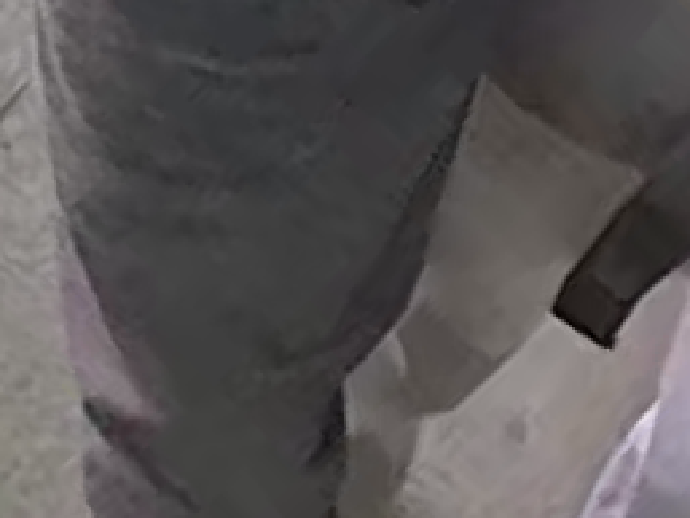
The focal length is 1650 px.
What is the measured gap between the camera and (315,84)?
0.349 metres

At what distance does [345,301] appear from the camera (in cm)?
39.8

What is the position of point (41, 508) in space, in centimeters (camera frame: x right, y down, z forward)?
(-21.5, 17.7, 115.1)

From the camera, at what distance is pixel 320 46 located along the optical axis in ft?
1.129

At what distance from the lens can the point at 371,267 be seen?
39.8 cm

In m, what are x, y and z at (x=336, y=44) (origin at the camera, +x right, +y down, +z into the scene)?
(-0.002, -0.045, 0.345)

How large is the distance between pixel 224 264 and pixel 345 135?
40mm

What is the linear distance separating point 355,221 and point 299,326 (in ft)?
0.098

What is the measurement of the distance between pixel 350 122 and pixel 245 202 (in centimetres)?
2.9

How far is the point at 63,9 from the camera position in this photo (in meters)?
0.357

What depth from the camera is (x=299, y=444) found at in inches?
16.64

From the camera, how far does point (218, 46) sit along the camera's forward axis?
336 millimetres

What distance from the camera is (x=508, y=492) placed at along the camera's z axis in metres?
1.203

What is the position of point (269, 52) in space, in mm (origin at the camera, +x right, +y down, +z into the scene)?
(-16, -43, 341)

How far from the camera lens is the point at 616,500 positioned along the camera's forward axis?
0.995 metres
